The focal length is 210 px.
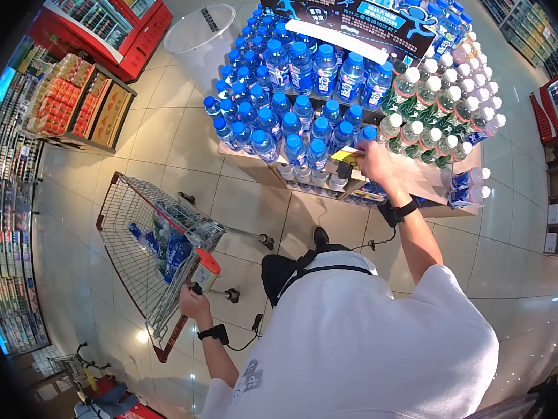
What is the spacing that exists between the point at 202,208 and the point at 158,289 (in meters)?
0.802

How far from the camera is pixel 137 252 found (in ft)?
3.440

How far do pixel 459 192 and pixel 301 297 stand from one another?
0.717 metres

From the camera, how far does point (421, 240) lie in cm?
38.7

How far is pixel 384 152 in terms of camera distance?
0.449m

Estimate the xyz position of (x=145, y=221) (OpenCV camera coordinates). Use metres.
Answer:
(-0.850, 0.078, 1.165)

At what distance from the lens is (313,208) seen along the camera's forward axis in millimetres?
1494

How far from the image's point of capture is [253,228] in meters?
1.557

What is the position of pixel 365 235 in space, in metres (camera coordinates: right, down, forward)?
(0.604, 0.181, 1.407)

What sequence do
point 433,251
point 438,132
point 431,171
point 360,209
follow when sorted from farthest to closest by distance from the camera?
1. point 360,209
2. point 431,171
3. point 438,132
4. point 433,251

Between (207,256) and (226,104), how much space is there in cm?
48.6

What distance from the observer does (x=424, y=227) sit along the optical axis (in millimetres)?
388

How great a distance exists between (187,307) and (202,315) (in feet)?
0.176

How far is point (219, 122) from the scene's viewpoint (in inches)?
24.60

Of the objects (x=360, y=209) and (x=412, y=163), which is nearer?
(x=412, y=163)

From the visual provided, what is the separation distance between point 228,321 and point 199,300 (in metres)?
0.965

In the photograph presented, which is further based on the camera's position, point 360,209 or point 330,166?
point 360,209

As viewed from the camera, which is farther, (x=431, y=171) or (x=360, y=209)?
(x=360, y=209)

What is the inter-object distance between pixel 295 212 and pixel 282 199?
0.135 m

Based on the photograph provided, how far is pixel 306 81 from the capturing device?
1.886 ft

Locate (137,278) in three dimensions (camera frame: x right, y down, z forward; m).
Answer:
(-0.736, 0.357, 0.891)

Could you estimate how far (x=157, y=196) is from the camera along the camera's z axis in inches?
43.24

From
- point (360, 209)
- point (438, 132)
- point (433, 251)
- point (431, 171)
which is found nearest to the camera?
point (433, 251)
